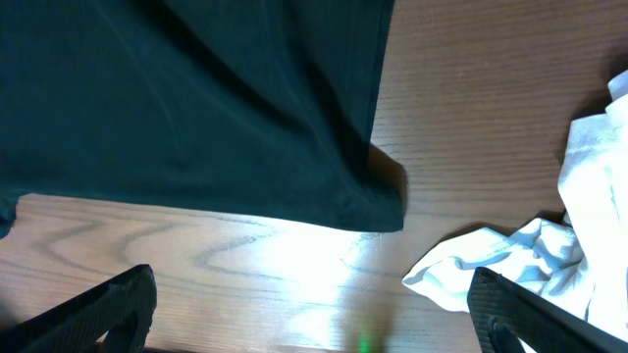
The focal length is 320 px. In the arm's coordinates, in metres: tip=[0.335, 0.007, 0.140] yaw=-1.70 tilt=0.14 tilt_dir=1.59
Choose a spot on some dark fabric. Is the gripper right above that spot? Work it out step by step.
Dark fabric: pixel (186, 103)
Where the gripper would land: (342, 132)
Offset right in the picture: about -0.120 m
Offset up in the picture: about 0.016 m
Picture right, in the arm's axes = (cos(yaw), sin(yaw)) = (cos(-1.70), sin(-1.70)) = (-0.129, -0.992)
Picture up, in the arm's axes = (-sin(yaw), cos(yaw)) = (0.992, -0.129)
Move = offset right * picture right + offset up * picture up = -0.120 * (-0.129, -0.992) + 0.016 * (0.992, -0.129) = (0.031, 0.117) m
Goal = tip + move = (0.335, 0.007) + (0.031, 0.117) = (0.366, 0.124) m
Length of the move = sqrt(0.031^2 + 0.117^2) = 0.121 m
Lined up (within 0.02 m)? 0.121 >= 0.02, so no
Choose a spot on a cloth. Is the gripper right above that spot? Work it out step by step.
Cloth: pixel (565, 261)
Where the gripper would land: (342, 132)
Offset right in the picture: about 0.166 m
Offset up in the picture: about -0.080 m
Picture right, in the arm's axes = (cos(yaw), sin(yaw)) = (cos(-1.70), sin(-1.70)) = (-0.129, -0.992)
Picture up, in the arm's axes = (-sin(yaw), cos(yaw)) = (0.992, -0.129)
Move = offset right * picture right + offset up * picture up = 0.166 * (-0.129, -0.992) + (-0.080) * (0.992, -0.129) = (-0.101, -0.154) m
Goal = tip + move = (0.335, 0.007) + (-0.101, -0.154) = (0.234, -0.147) m
Length of the move = sqrt((-0.101)^2 + (-0.154)^2) = 0.184 m
Lined up (within 0.02 m)? 0.184 >= 0.02, so no
